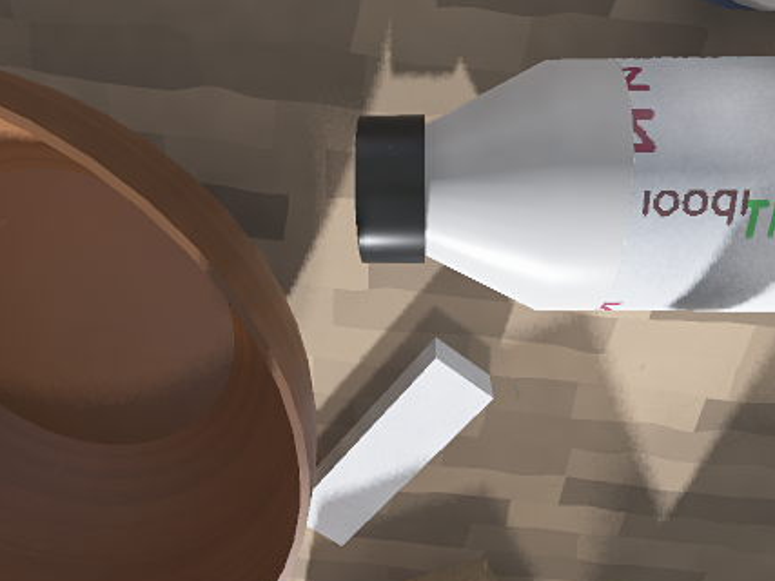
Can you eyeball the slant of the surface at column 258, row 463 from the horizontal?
Roughly 56°
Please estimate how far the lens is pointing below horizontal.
Roughly 66°
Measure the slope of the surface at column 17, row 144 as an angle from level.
Roughly 41°
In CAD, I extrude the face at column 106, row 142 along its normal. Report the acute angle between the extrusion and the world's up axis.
Roughly 86°
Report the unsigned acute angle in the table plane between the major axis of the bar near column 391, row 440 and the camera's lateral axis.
Roughly 53°
